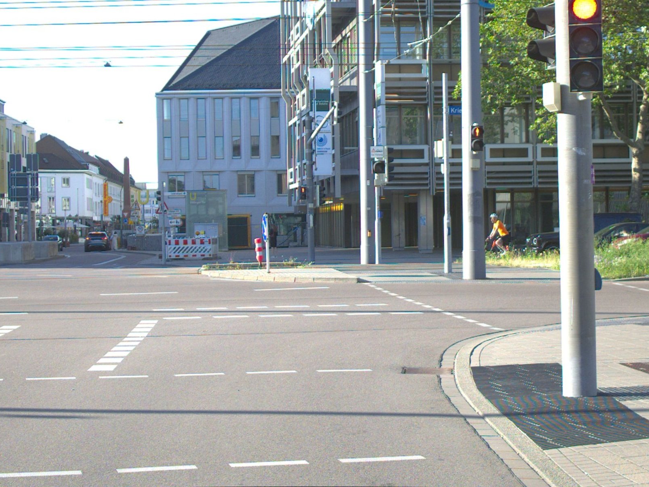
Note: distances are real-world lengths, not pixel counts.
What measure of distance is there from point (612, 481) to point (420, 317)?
1245 cm

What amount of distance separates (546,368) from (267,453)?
5.40 meters

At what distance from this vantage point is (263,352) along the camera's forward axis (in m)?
15.4

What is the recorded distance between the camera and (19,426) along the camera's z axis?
9866 mm

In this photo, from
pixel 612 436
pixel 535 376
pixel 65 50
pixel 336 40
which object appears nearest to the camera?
pixel 612 436

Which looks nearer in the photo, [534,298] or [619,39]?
[534,298]

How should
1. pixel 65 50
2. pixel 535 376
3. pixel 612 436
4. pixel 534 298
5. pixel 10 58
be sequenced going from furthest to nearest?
1. pixel 10 58
2. pixel 65 50
3. pixel 534 298
4. pixel 535 376
5. pixel 612 436

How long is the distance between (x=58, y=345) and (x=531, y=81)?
44145 millimetres

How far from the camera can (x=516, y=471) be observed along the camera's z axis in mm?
8436

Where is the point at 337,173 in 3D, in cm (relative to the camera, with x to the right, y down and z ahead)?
(62, -334, 6694)

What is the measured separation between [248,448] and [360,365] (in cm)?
521

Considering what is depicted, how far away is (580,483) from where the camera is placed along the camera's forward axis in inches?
316

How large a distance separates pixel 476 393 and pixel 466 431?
6.53 ft

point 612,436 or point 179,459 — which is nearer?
point 179,459

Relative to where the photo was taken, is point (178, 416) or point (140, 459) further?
point (178, 416)

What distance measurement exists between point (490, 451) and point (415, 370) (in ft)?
15.6

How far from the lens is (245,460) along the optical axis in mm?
8664

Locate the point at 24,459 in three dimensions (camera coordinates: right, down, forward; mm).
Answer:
(-1870, 1336, 8621)

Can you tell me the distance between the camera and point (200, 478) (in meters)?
8.08

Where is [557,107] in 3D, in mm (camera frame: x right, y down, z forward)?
(10364, -6001, 62093)

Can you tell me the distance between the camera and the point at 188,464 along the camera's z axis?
856 cm

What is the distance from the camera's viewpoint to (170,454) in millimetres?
8856

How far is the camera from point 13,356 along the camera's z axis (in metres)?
15.2
